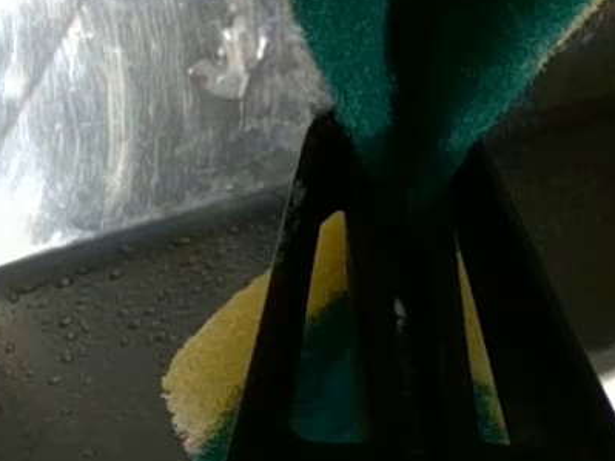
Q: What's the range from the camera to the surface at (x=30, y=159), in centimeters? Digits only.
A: 47.0
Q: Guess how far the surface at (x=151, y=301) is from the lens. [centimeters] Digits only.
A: 45.6
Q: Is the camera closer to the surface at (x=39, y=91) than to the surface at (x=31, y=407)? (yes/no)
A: no
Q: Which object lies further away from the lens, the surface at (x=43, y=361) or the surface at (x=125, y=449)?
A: surface at (x=43, y=361)
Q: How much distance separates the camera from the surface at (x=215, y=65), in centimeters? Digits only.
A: 50.2
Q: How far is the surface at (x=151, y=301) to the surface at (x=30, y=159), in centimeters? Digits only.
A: 9.0
